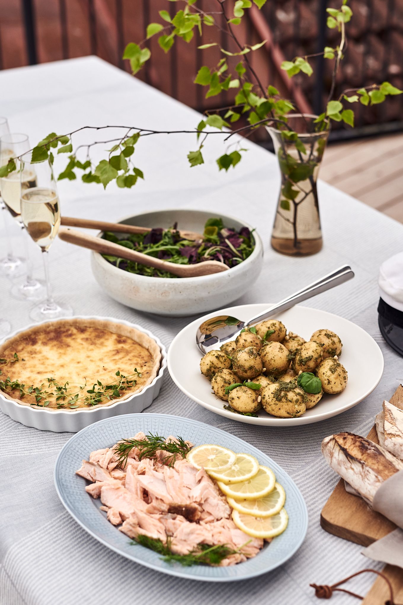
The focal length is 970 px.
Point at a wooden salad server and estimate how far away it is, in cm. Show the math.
Location: (140, 256)
Edge pixels: (58, 235), (225, 270)
Span in pixels = √((225 - 58)² + (270 - 235)²) = 171 px
True span ≈ 25.6 cm
Depth = focal length · true span / span in pixels = 970 · 25.6 / 171 = 145.2 cm
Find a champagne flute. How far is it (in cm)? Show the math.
Location: (42, 226)
Edge pixels: (30, 152), (51, 318)
Span in pixels = √((51 - 30)² + (318 - 152)²) = 167 px
True span ≈ 23.9 cm
Depth = focal length · true span / span in pixels = 970 · 23.9 / 167 = 138.8 cm
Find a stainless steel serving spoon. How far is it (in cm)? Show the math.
Location: (234, 325)
Edge pixels: (197, 342), (353, 272)
Span in pixels = √((353 - 197)² + (342 - 272)²) = 171 px
True span ≈ 24.3 cm
Depth = focal length · true span / span in pixels = 970 · 24.3 / 171 = 137.8 cm
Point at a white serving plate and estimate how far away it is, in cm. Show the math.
Location: (298, 323)
Edge pixels: (168, 365), (382, 363)
Span in pixels = √((382 - 168)² + (365 - 363)²) = 214 px
True span ≈ 28.9 cm
Depth = focal length · true span / span in pixels = 970 · 28.9 / 214 = 131.0 cm
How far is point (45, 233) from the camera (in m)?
1.41
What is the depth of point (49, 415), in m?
1.24
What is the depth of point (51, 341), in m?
1.39
